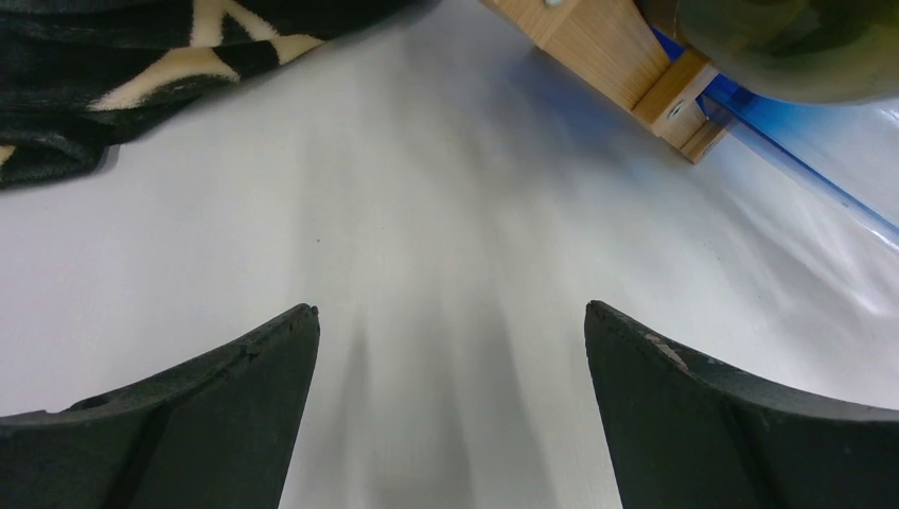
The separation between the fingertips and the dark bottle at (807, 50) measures 11.0 cm.
